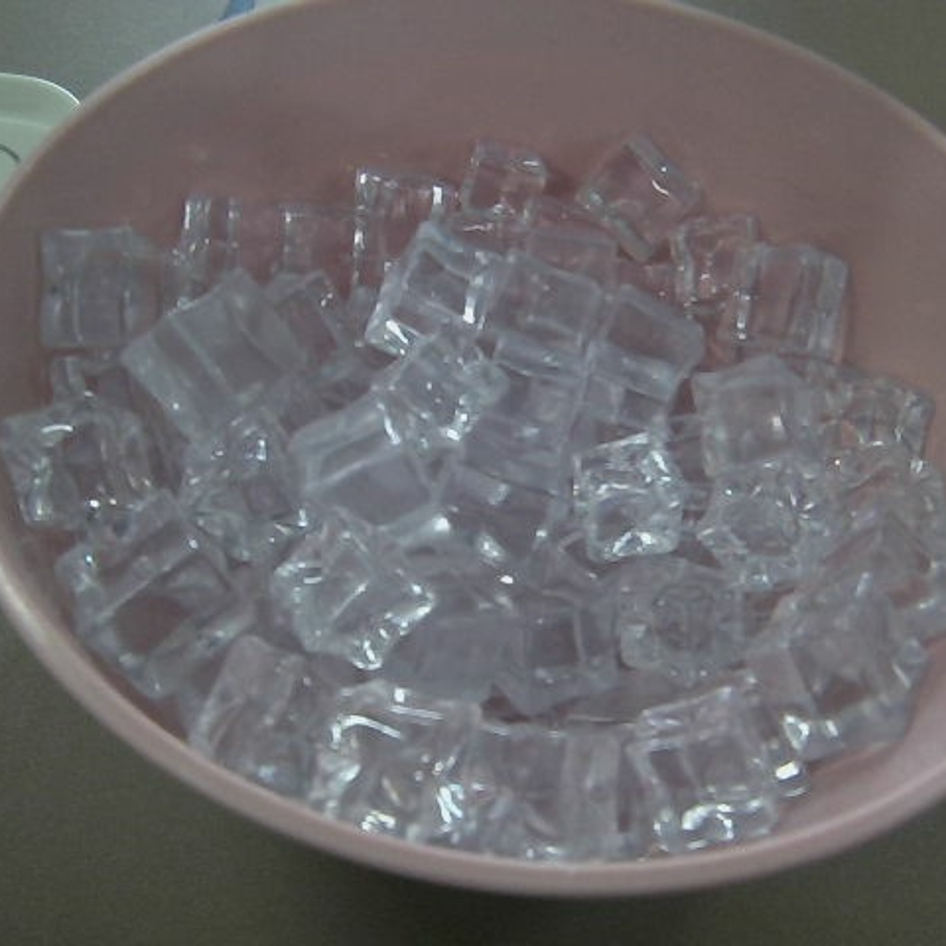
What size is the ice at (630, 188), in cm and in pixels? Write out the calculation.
True size ~ 2.4 cm
Endpoints: (603, 162), (673, 229)
Size in the image = sqrt((673 - 603)**2 + (229 - 162)**2) = 97 px
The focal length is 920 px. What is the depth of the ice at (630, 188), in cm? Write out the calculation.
Distance from the camera = focal length * true size / size in the image = 920 * 2.4 / 97 = 22.8 cm
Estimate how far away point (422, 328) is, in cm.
20.0
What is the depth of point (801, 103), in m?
0.210
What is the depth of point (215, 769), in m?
0.114
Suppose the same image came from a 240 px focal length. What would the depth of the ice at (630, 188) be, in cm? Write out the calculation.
Distance from the camera = focal length * true size / size in the image = 240 * 2.4 / 97 = 5.9 cm
